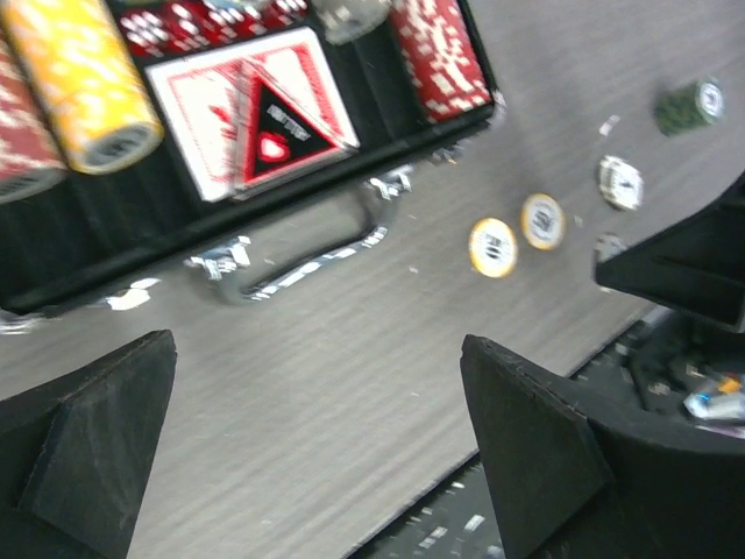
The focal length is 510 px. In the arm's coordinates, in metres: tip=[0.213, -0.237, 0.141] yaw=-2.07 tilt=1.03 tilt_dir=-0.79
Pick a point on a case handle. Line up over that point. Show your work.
Case handle: pixel (220, 261)
Spot straight below the gripper: (212, 335)
Gap right in the picture ≈ -0.005 m
Gap up in the picture ≈ 0.035 m
Picture right, in the arm's axes = (cos(yaw), sin(yaw)) = (cos(-2.07), sin(-2.07)) = (-0.479, -0.878)
Picture up, in the arm's axes = (-sin(yaw), cos(yaw)) = (0.878, -0.479)
Move = gap right · picture right + gap up · picture up = -0.005 · (-0.479, -0.878) + 0.035 · (0.878, -0.479) = (0.033, -0.012) m
Target = tip + move = (0.213, -0.237) + (0.033, -0.012) = (0.246, -0.249) m
Distance to move = √(0.033² + (-0.012)²) = 0.035 m
Lined up already (within 0.02 m)? 0.035 ≥ 0.02, so no
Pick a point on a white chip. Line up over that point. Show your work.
White chip: pixel (490, 239)
Spot straight below the gripper: (212, 335)
Gap right in the picture ≈ 0.187 m
Gap up in the picture ≈ 0.064 m
Picture right, in the arm's axes = (cos(yaw), sin(yaw)) = (cos(-2.07), sin(-2.07)) = (-0.479, -0.878)
Picture up, in the arm's axes = (-sin(yaw), cos(yaw)) = (0.878, -0.479)
Move = gap right · picture right + gap up · picture up = 0.187 · (-0.479, -0.878) + 0.064 · (0.878, -0.479) = (-0.033, -0.195) m
Target = tip + move = (0.213, -0.237) + (-0.033, -0.195) = (0.180, -0.432) m
Distance to move = √((-0.033)² + (-0.195)²) = 0.198 m
Lined up already (within 0.02 m)? 0.198 ≥ 0.02, so no
